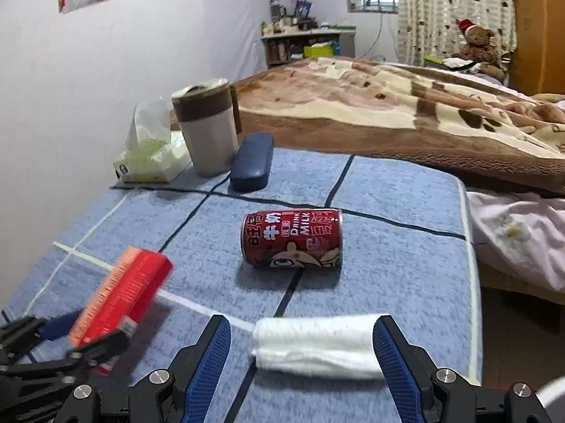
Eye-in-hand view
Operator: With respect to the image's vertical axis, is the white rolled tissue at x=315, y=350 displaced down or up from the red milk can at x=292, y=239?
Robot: down
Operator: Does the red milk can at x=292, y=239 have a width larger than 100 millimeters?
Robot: Nope
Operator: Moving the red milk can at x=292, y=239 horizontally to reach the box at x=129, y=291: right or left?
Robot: left
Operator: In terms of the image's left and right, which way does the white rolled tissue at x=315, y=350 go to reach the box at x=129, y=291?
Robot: left
